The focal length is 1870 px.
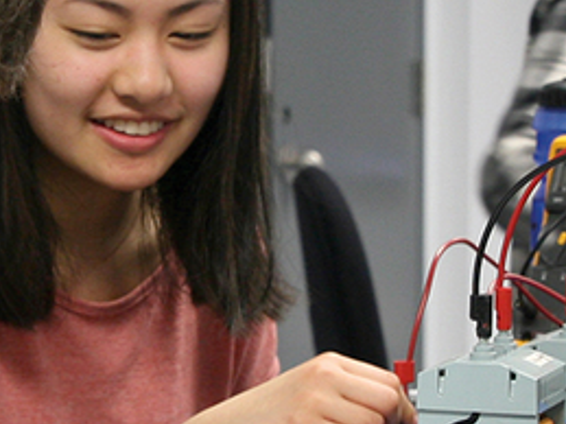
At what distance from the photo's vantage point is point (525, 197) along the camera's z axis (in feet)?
4.67

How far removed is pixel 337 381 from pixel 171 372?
31 cm

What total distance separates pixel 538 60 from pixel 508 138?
0.64ft

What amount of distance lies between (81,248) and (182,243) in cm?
9

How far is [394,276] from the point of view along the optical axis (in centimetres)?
436

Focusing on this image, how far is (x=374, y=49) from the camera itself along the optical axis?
421cm

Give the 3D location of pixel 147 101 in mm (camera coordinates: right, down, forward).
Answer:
(-107, -86, 1470)

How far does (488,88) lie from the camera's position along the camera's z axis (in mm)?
4505

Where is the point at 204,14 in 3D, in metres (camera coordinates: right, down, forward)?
(-0.06, -0.16, 1.50)

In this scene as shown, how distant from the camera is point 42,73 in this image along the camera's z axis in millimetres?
1455

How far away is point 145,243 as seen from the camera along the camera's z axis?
1644mm

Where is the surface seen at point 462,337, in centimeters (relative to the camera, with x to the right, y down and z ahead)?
(42, 30, 446)

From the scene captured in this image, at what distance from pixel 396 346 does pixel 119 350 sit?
2.91 metres

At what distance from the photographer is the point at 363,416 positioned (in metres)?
1.33

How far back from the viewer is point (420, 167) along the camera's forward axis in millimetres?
4367

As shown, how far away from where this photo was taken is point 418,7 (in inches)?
168

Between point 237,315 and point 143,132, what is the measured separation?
0.23m

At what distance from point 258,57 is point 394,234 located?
2.76 metres
